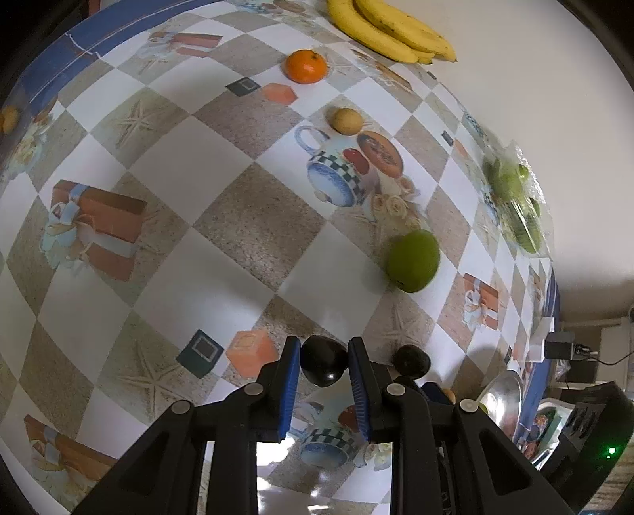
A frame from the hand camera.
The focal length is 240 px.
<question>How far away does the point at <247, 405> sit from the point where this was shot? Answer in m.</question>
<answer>That's 0.070 m.</answer>
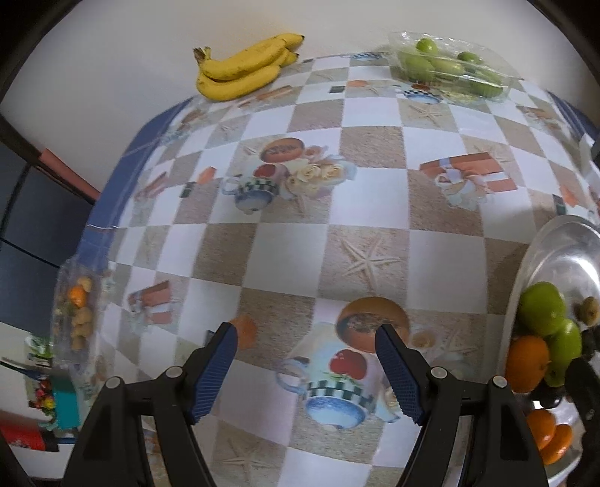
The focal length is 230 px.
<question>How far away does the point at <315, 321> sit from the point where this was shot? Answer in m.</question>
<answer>That's 0.167 m.</answer>
